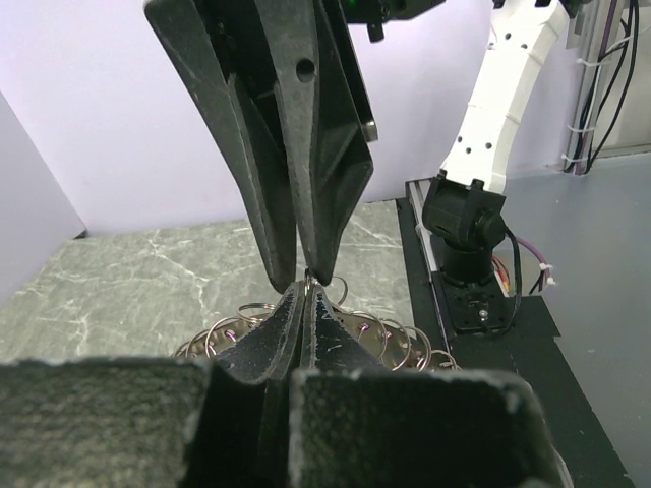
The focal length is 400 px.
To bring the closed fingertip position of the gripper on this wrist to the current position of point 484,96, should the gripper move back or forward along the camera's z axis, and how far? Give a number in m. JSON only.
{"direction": "forward", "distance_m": 0.273}

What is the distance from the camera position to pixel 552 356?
42.3 cm

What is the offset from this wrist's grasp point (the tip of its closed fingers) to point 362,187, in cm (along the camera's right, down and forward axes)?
(2.4, -4.6, 4.0)

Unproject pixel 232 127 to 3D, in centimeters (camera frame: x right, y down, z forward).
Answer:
(-3.5, -4.6, 15.2)

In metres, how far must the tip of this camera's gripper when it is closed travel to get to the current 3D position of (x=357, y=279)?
0.44

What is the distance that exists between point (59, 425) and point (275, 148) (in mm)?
152

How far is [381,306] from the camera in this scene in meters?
0.53

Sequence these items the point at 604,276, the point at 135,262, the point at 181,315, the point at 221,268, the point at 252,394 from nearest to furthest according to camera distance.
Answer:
1. the point at 252,394
2. the point at 604,276
3. the point at 181,315
4. the point at 221,268
5. the point at 135,262

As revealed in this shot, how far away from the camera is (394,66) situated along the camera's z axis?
664mm

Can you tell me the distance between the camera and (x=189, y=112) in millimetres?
725

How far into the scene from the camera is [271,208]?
0.508ft

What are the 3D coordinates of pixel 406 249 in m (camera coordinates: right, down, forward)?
(0.129, 0.005, 0.626)

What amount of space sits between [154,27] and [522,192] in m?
0.68

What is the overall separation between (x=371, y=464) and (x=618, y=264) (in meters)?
0.61

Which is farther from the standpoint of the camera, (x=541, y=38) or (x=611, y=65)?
(x=611, y=65)

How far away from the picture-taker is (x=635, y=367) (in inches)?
15.63

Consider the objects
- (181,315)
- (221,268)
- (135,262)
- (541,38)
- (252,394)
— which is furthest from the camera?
(135,262)

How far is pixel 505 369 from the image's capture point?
1.380ft

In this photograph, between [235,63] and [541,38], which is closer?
[235,63]

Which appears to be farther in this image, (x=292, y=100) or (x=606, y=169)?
(x=606, y=169)

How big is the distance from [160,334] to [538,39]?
22.86 inches

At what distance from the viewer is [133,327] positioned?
0.59 meters

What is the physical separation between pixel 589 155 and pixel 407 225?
1.144 ft

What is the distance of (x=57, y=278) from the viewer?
2.409ft

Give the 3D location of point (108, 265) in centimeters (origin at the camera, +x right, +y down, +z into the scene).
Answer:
(-40.4, 3.6, 74.0)

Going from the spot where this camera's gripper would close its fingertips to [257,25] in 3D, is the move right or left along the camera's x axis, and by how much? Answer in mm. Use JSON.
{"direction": "left", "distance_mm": 19}

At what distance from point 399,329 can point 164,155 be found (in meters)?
0.57
